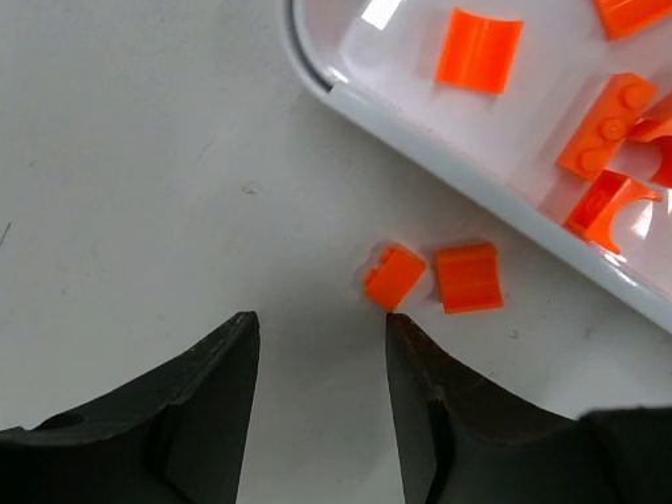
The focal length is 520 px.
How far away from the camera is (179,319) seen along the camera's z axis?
0.160m

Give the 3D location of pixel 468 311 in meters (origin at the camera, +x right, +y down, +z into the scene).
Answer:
(0.038, 0.017, 0.145)

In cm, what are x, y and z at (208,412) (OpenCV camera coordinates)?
(-2.4, 3.0, 9.7)

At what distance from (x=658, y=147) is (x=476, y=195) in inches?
2.20

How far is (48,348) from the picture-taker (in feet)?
0.555

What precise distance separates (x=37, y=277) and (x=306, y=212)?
0.090 m

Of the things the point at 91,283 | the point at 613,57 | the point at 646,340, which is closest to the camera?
the point at 613,57

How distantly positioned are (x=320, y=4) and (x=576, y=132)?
0.068m

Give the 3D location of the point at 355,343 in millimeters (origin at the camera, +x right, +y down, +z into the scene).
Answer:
(6, 27, 153)

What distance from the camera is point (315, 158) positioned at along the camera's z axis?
5.57 inches

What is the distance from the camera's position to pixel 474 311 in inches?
5.72

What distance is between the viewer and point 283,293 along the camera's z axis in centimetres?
15.2

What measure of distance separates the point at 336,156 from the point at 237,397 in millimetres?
67

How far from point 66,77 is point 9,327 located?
0.084m

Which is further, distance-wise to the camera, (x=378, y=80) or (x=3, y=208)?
(x=3, y=208)

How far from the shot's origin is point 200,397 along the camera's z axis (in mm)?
91

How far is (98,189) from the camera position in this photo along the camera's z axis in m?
0.153

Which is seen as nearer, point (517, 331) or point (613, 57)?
point (613, 57)

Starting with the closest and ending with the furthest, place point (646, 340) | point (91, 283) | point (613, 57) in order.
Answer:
point (613, 57), point (646, 340), point (91, 283)

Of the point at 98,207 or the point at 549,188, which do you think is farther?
the point at 98,207

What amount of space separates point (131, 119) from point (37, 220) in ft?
0.148

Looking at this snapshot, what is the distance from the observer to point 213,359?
105 millimetres

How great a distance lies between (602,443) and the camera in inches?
1.33
